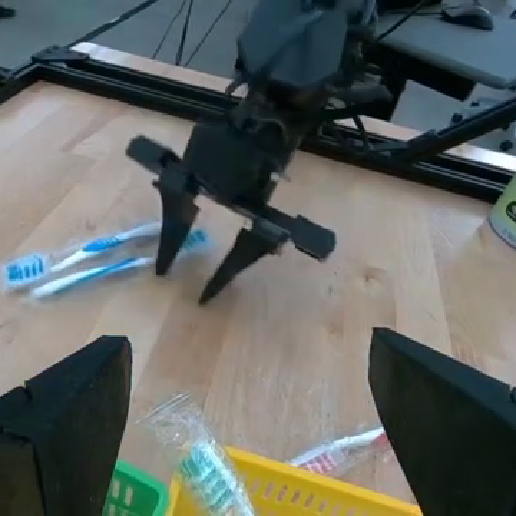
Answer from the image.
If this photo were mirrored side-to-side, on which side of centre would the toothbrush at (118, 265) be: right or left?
right
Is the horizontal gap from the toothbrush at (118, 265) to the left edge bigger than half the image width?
no
